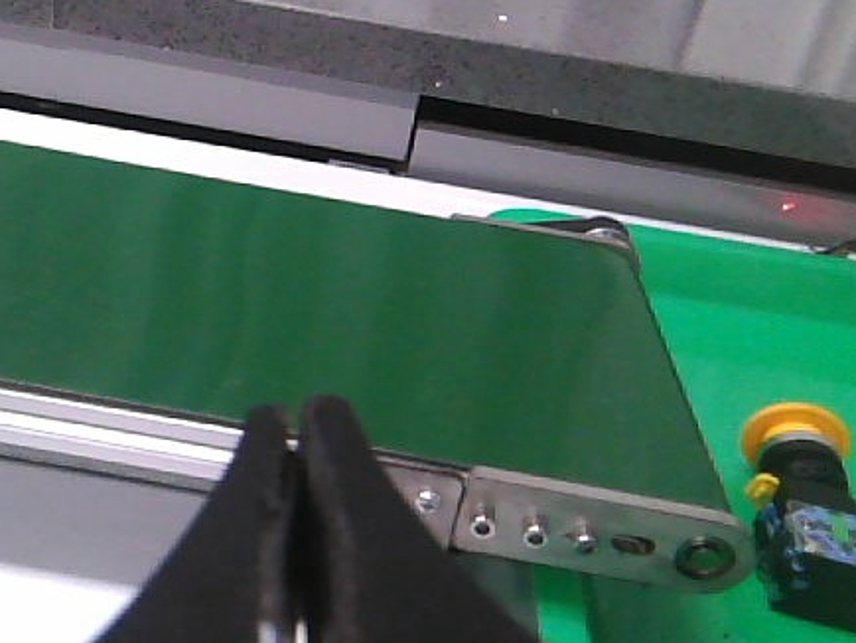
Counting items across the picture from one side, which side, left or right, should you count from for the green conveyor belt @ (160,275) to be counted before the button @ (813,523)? left
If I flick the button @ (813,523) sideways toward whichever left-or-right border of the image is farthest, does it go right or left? left
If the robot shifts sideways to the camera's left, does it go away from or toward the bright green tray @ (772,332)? away from
